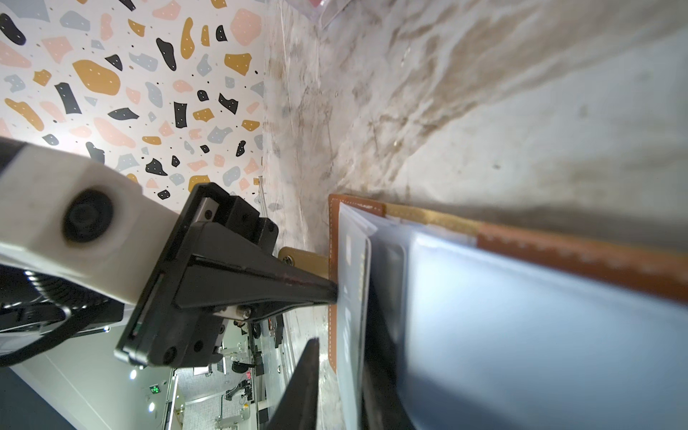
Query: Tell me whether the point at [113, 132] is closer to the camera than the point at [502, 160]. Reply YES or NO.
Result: NO.
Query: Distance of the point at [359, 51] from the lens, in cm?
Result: About 11.5 cm from the camera.
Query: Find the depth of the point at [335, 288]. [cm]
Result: Looks like 12.7 cm.
